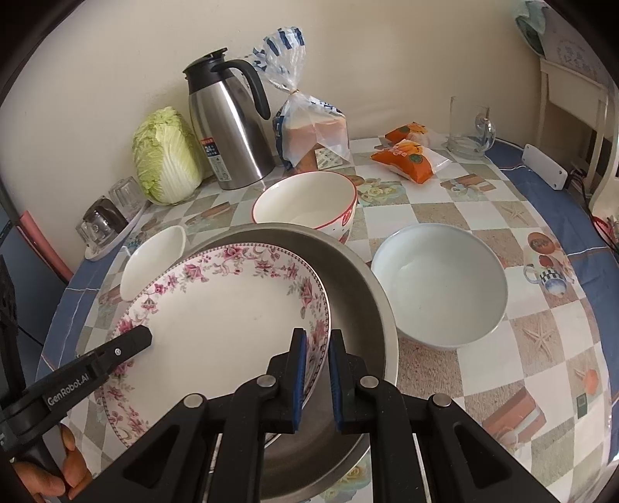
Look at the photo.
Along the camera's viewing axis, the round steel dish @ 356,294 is 16.4 cm out.
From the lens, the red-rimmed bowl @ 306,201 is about 29.6 cm away.
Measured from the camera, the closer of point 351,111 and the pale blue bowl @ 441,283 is the pale blue bowl @ 441,283.
